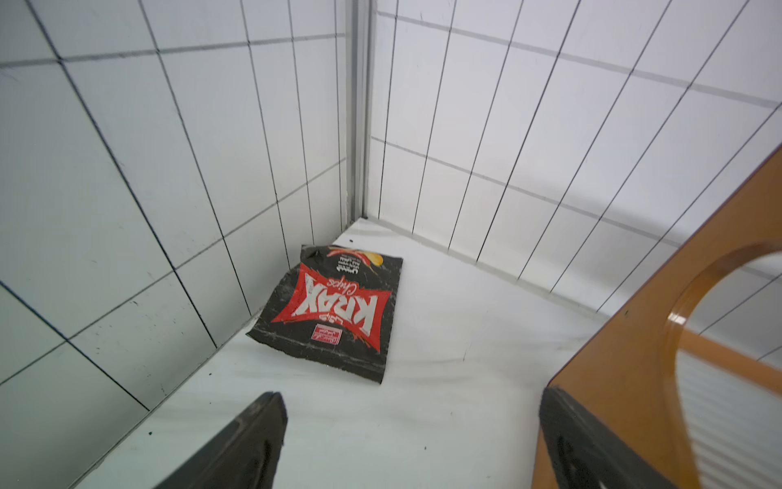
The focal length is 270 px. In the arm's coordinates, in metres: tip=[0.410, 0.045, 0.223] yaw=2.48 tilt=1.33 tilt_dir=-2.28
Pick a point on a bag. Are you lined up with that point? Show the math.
Bag: pixel (334, 309)
Where the gripper would land if lowered straight down: below the image
Offset right in the image ≈ -0.053 m
Offset up in the image ≈ 0.172 m
Image right, in the arm's axes = (cos(yaw), sin(yaw)) = (cos(2.48), sin(2.48)) = (-0.789, 0.614)
Image up, in the arm's axes = (-sin(yaw), cos(yaw)) = (-0.614, -0.789)
Move = offset right × image right + offset up × image up = -0.053 × (-0.789, 0.614) + 0.172 × (-0.614, -0.789) = (-0.064, -0.168) m
Goal = tip + move = (0.410, 0.045) + (-0.064, -0.168) = (0.346, -0.123) m
Length of the move = √((-0.064)² + (-0.168)²) = 0.180 m
Lined up (within 0.02 m)? 0.180 ≥ 0.02, so no
